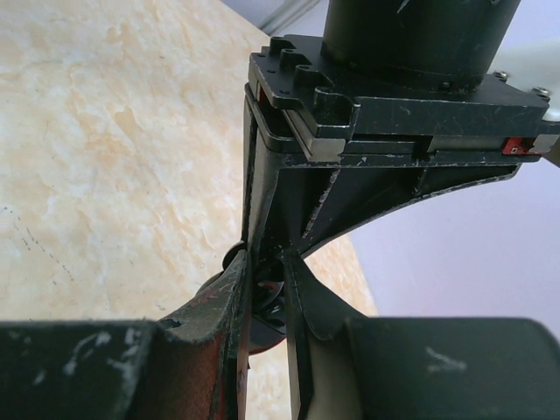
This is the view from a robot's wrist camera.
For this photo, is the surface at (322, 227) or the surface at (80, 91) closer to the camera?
the surface at (322, 227)
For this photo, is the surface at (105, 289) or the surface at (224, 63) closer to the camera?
the surface at (105, 289)
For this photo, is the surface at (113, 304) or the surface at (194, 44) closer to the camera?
the surface at (113, 304)
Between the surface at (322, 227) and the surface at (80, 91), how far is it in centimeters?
29.6 cm
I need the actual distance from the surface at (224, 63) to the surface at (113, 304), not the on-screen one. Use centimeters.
42.8 cm
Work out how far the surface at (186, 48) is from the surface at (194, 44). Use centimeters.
2.8 cm
